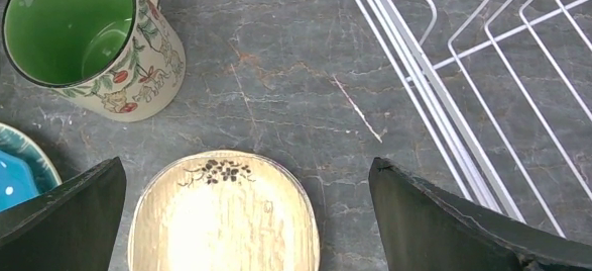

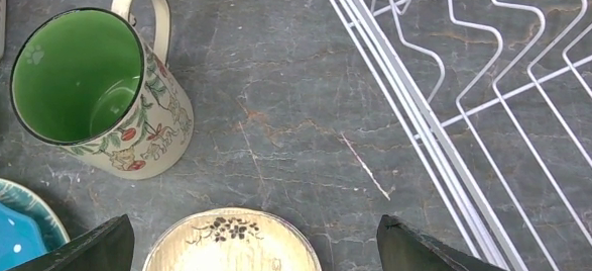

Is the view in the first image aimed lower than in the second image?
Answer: yes
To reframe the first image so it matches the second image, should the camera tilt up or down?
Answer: up
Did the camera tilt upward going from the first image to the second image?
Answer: yes
